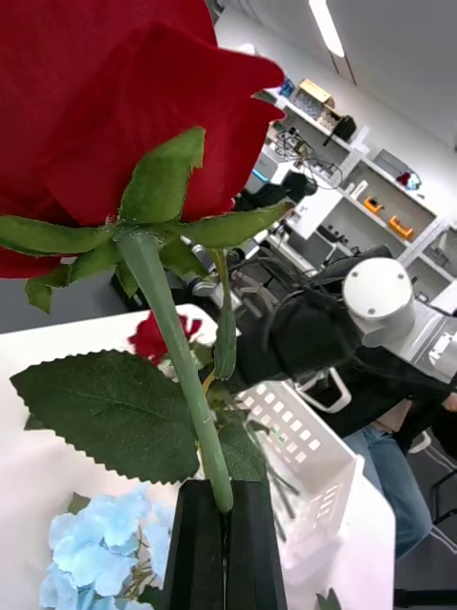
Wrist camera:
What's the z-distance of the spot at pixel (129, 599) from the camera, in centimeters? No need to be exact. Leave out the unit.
32
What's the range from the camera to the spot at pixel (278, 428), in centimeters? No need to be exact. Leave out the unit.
76
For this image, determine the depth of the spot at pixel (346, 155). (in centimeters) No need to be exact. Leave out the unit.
548
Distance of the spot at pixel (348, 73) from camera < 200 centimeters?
no
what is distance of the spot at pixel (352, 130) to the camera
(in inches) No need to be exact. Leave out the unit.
217
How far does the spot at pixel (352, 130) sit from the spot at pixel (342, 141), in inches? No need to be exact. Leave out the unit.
10
